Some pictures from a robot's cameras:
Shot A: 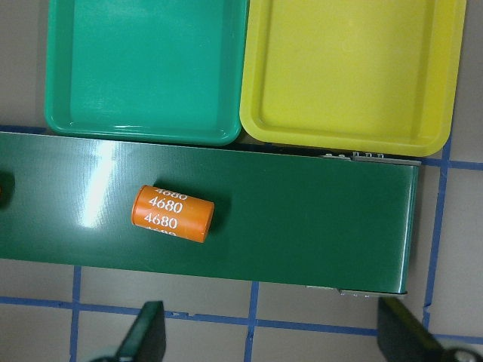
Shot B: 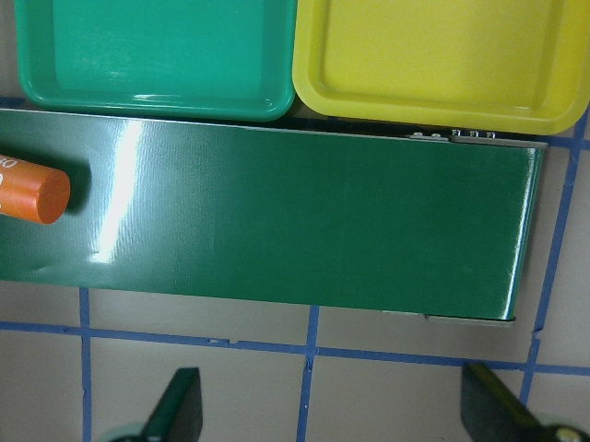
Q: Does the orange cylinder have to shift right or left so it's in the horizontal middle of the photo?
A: Right.
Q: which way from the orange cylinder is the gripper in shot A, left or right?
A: Right.
